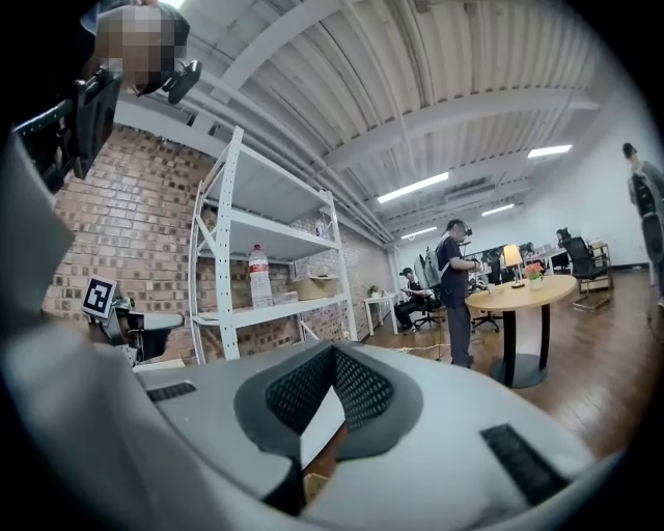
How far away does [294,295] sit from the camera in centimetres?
92.7

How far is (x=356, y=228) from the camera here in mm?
3557

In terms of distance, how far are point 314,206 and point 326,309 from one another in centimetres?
128.6

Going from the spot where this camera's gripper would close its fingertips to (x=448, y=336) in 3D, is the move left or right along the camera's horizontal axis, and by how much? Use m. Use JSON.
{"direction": "right", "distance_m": 1.798}

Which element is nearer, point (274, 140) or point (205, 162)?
point (205, 162)

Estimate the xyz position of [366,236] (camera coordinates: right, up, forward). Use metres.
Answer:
(0.921, 0.653, 4.052)

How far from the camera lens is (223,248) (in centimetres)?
50.9

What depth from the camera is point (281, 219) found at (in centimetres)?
157.7

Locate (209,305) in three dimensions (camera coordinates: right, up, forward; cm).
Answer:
(-84.2, -30.1, 89.2)

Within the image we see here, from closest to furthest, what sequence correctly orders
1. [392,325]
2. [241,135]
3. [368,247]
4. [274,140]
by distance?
[241,135], [274,140], [392,325], [368,247]

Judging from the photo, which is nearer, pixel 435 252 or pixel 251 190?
pixel 251 190

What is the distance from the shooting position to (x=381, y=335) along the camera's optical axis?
9.308 feet

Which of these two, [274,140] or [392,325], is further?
[392,325]

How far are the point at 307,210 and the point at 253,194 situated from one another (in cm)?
53.2

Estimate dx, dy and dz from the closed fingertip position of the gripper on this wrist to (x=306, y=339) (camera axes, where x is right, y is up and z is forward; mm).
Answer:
(-254, -752, 1397)

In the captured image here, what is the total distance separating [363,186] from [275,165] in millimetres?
2481

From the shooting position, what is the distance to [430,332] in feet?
7.660

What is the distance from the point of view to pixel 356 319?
2.648 m

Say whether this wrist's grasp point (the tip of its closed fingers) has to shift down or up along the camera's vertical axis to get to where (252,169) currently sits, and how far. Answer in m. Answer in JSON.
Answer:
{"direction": "up", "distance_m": 0.629}

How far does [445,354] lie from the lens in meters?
1.518

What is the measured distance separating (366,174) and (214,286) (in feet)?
9.253

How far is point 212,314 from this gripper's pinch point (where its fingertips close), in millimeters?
927

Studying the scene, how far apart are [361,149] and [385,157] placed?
68.4 cm

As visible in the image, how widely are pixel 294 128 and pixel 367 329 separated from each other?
352.1 centimetres

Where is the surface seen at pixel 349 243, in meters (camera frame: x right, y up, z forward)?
(0.356, 0.381, 3.202)

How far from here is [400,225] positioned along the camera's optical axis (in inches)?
172.91

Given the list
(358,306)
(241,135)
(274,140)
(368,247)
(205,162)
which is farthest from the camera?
(368,247)
